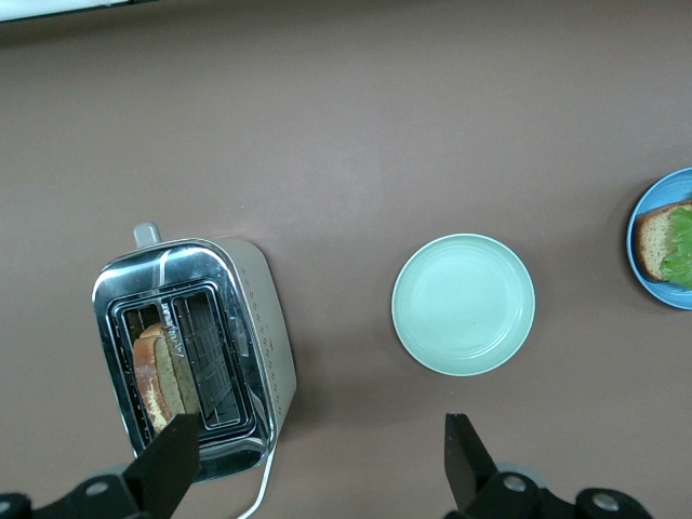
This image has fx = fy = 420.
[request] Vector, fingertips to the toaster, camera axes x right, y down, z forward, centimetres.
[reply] (-13.1, -3.5, 25.4)
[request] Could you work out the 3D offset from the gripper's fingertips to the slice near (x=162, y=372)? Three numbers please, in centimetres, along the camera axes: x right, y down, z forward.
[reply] (-16.4, 3.9, 22.5)
